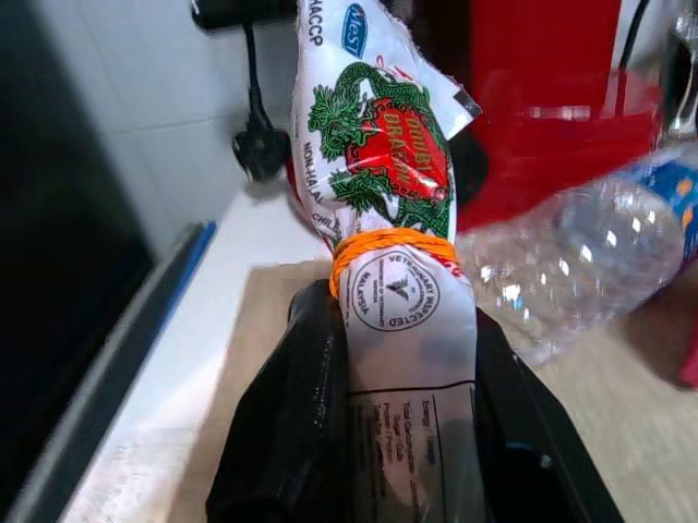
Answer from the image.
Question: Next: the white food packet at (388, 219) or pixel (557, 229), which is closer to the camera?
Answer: the white food packet at (388, 219)

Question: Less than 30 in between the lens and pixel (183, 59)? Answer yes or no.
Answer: yes

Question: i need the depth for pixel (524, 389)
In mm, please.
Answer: about 66 mm

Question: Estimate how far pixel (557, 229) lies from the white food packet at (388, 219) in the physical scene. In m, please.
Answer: about 0.145 m

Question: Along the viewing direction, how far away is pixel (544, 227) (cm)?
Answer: about 20.5 cm

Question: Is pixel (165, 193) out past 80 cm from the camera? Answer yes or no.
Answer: no

